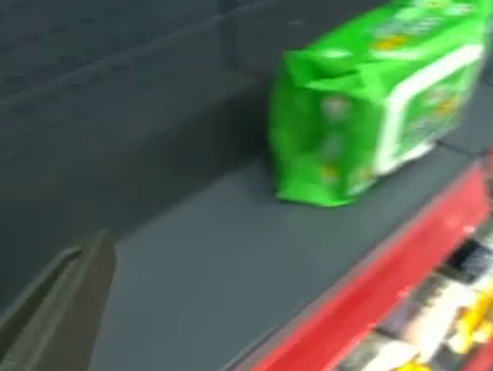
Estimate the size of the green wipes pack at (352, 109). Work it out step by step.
Real size ≈ 18.8 cm
Edges: (273, 149), (488, 42)
Apparent size = √((488 - 273)² + (149 - 42)²) = 240 px
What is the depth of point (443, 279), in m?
0.842
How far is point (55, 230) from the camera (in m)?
0.411
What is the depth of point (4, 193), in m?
0.447
